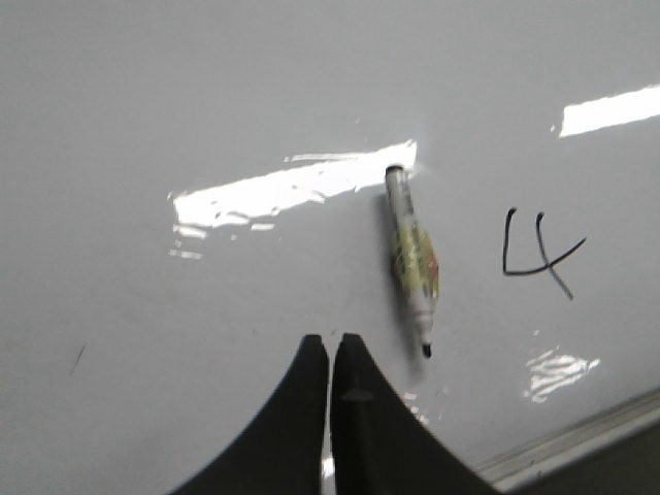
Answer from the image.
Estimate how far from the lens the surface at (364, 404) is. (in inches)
3.3 inches
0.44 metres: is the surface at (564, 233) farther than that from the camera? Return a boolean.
False
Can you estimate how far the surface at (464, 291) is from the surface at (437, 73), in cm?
16.9 centimetres
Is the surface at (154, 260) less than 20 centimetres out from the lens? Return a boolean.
False
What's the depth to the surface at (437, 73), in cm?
38.4 centimetres
